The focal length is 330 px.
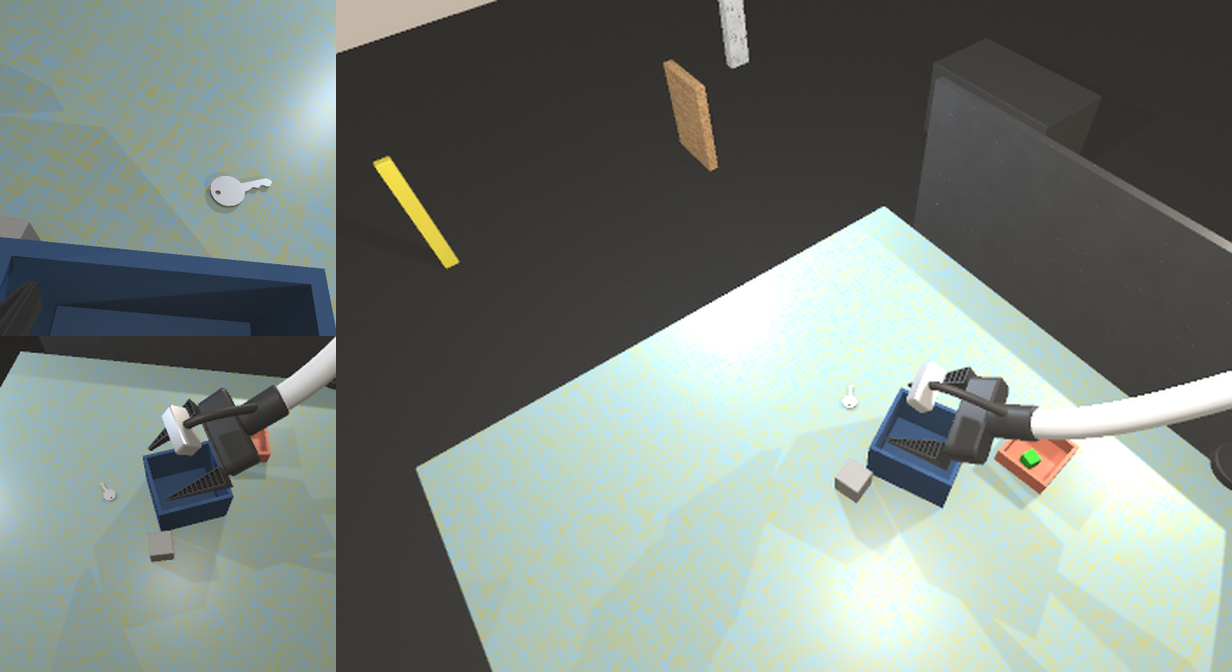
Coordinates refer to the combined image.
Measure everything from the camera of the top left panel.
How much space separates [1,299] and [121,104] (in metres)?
0.204

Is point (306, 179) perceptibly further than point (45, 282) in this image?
Yes

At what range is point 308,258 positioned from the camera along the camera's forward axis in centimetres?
22.7

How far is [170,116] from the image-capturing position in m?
0.292

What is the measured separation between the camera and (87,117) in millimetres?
284

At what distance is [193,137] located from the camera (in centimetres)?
28.0

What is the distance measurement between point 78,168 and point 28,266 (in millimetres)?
126

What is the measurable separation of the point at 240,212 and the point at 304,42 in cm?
24.2

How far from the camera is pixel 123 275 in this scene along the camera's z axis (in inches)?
5.35

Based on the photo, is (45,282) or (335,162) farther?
(335,162)

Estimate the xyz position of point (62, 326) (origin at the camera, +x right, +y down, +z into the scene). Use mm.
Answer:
(-60, 91, 190)

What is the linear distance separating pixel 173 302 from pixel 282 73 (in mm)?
264

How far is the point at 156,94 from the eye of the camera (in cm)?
30.7

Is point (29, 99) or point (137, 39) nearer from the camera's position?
point (29, 99)

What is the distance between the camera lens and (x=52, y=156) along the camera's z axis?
0.259 metres

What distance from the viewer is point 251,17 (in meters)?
0.394

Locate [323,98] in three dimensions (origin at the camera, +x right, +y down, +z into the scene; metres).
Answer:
(0.154, -0.069, 0.322)
